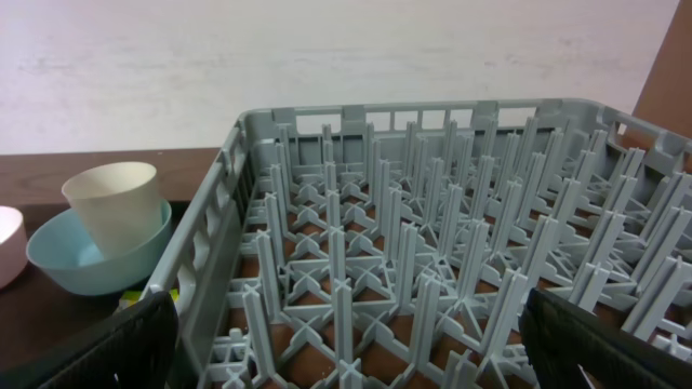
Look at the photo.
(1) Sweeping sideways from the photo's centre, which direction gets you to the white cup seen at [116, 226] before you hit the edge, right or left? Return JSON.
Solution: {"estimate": "left"}
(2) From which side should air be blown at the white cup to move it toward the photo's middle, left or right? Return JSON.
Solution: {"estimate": "left"}
